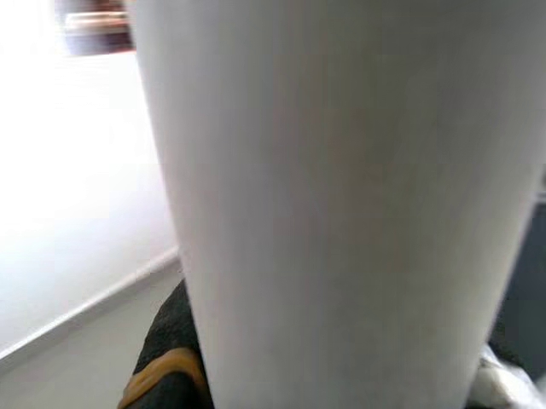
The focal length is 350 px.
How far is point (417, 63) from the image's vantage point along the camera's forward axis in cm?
3.8

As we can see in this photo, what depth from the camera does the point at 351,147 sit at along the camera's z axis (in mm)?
39

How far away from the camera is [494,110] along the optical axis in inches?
1.51

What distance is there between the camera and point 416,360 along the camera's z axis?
0.160ft

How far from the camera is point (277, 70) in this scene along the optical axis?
0.125 ft

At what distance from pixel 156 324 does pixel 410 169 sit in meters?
0.05

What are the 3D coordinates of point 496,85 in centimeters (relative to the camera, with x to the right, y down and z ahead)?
(2.5, -1.3, 3.8)

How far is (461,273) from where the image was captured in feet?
0.15

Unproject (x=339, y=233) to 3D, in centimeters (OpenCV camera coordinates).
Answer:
(0.8, 0.4, 4.2)

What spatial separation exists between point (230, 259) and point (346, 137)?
21 mm

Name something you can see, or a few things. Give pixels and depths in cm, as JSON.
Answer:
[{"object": "leg", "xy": [341, 195], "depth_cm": 4.0}]

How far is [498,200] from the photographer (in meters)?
0.04

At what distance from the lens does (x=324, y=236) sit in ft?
0.14

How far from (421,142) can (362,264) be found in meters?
0.02
